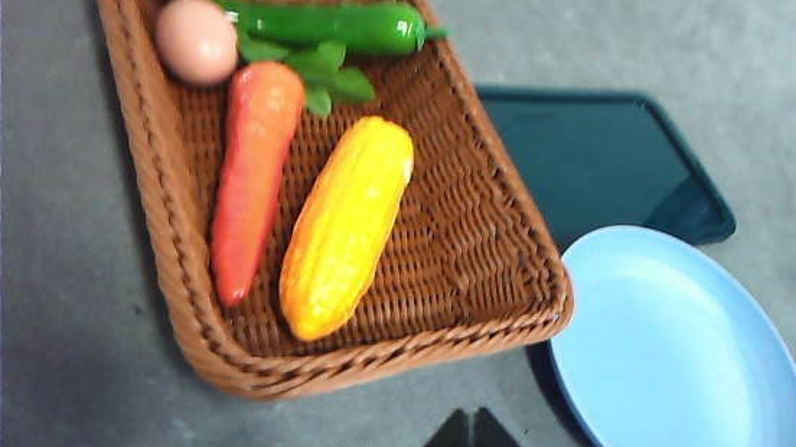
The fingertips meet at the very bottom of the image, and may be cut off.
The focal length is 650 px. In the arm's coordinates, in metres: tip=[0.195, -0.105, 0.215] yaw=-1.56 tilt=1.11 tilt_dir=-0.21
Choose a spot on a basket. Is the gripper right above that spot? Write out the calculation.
Basket: at (491, 290)
Where the gripper would land: below the image
Error right in the image ~ 0.079 m
Error up in the image ~ 0.173 m
Image right, in the arm's axes = (cos(yaw), sin(yaw)) = (cos(-1.56), sin(-1.56)) = (0.011, -1.000)
Image up, in the arm's axes = (-sin(yaw), cos(yaw)) = (1.000, 0.011)
Move = error right * image right + error up * image up = 0.079 * (0.011, -1.000) + 0.173 * (1.000, 0.011) = (0.174, -0.077) m
Target = tip + move = (0.195, -0.105) + (0.174, -0.077) = (0.369, -0.182) m
Distance to move = sqrt(0.174**2 + (-0.077)**2) = 0.190 m
Lined up (within 0.02 m)? 0.190 >= 0.02, so no
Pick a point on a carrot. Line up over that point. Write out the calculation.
Carrot: at (255, 172)
Where the gripper would land: below the image
Error right in the image ~ -0.058 m
Error up in the image ~ 0.194 m
Image right, in the arm's axes = (cos(yaw), sin(yaw)) = (cos(-1.56), sin(-1.56)) = (0.011, -1.000)
Image up, in the arm's axes = (-sin(yaw), cos(yaw)) = (1.000, 0.011)
Move = error right * image right + error up * image up = -0.058 * (0.011, -1.000) + 0.194 * (1.000, 0.011) = (0.193, 0.060) m
Target = tip + move = (0.195, -0.105) + (0.193, 0.060) = (0.388, -0.045) m
Distance to move = sqrt(0.193**2 + 0.060**2) = 0.202 m
Lined up to begin with (within 0.02 m)? 0.202 >= 0.02, so no
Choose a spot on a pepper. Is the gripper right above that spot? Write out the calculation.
Pepper: at (325, 23)
Where the gripper would land: below the image
Error right in the image ~ -0.045 m
Error up in the image ~ 0.315 m
Image right, in the arm's axes = (cos(yaw), sin(yaw)) = (cos(-1.56), sin(-1.56)) = (0.011, -1.000)
Image up, in the arm's axes = (-sin(yaw), cos(yaw)) = (1.000, 0.011)
Move = error right * image right + error up * image up = -0.045 * (0.011, -1.000) + 0.315 * (1.000, 0.011) = (0.315, 0.048) m
Target = tip + move = (0.195, -0.105) + (0.315, 0.048) = (0.510, -0.057) m
Distance to move = sqrt(0.315**2 + 0.048**2) = 0.319 m
Lined up (within 0.02 m)? 0.319 >= 0.02, so no
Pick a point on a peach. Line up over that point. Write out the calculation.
Peach: at (195, 39)
Where the gripper would land: below the image
Error right in the image ~ -0.106 m
Error up in the image ~ 0.264 m
Image right, in the arm's axes = (cos(yaw), sin(yaw)) = (cos(-1.56), sin(-1.56)) = (0.011, -1.000)
Image up, in the arm's axes = (-sin(yaw), cos(yaw)) = (1.000, 0.011)
Move = error right * image right + error up * image up = -0.106 * (0.011, -1.000) + 0.264 * (1.000, 0.011) = (0.263, 0.109) m
Target = tip + move = (0.195, -0.105) + (0.263, 0.109) = (0.458, 0.004) m
Distance to move = sqrt(0.263**2 + 0.109**2) = 0.285 m
Lined up to begin with (within 0.02 m)? 0.285 >= 0.02, so no
